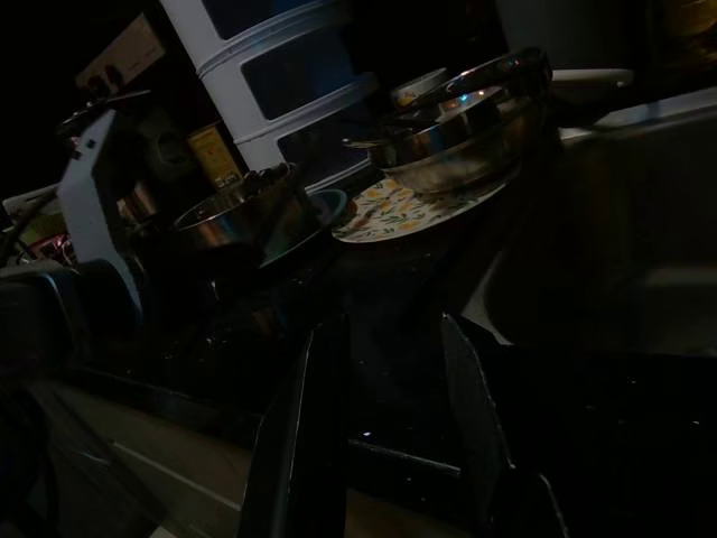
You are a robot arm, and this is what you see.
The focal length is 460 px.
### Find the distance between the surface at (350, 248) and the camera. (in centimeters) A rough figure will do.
approx. 40 cm

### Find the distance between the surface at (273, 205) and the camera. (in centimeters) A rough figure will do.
approx. 44 cm

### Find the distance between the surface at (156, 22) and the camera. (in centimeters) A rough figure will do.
approx. 85 cm

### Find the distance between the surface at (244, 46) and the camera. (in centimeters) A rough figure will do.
approx. 55 cm

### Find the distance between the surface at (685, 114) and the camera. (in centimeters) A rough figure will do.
approx. 44 cm

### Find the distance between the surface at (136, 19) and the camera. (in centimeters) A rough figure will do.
approx. 87 cm

